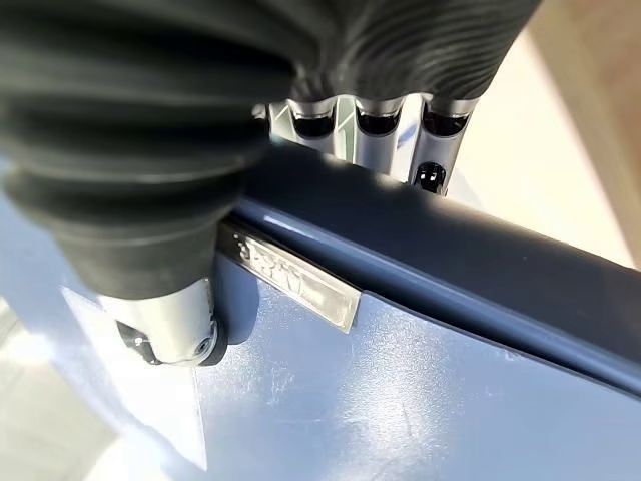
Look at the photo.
Estimate how far from the lens the surface at (158, 282) is. [mm] Format: JSON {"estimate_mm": 86}
Estimate how far from the lens the surface at (96, 239) is. [mm] Format: JSON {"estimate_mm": 70}
Estimate how far from the lens the surface at (493, 378) is. [mm] Format: JSON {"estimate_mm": 82}
Estimate how far from the lens the surface at (198, 154) is. [mm] Format: JSON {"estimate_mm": 64}
Estimate how far from the lens the surface at (170, 446) is. [mm] Format: JSON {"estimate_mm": 220}
Estimate how far from the lens the surface at (211, 435) is. [mm] Format: JSON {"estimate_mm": 178}
Find out if the surface at (284, 158) is farther than 70 millimeters from the camera
Format: JSON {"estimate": true}
I'm wondering how far the surface at (170, 446) is from the surface at (158, 282). [mm] Format: JSON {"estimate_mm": 193}
